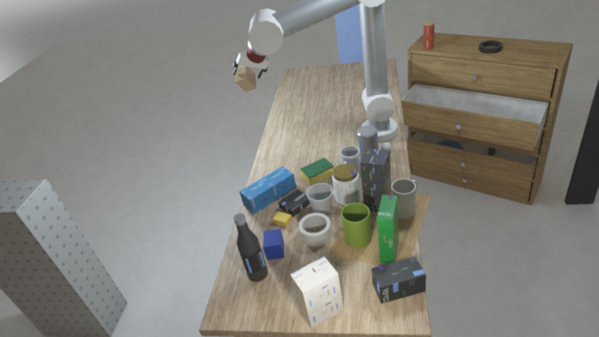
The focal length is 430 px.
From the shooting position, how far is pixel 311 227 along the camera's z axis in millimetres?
1389

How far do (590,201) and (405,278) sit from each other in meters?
1.78

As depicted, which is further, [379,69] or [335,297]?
[379,69]

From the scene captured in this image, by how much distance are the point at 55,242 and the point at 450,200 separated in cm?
202.8

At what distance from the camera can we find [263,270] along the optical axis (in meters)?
1.24

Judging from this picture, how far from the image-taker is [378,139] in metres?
1.69

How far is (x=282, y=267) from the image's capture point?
1.28m

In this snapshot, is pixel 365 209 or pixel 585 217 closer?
pixel 365 209

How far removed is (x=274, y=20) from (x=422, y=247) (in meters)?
1.48

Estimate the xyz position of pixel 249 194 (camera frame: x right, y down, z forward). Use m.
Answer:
(-0.168, 0.089, 1.464)

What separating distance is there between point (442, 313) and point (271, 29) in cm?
145.8

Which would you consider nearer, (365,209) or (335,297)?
(335,297)

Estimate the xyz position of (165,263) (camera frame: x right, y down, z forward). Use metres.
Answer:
(-0.767, 0.545, 2.486)

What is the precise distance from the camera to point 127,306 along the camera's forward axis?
89.96 inches

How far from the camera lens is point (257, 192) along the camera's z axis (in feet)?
4.82

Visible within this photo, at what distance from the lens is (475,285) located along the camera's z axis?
2.05 meters

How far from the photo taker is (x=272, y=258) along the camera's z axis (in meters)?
1.31
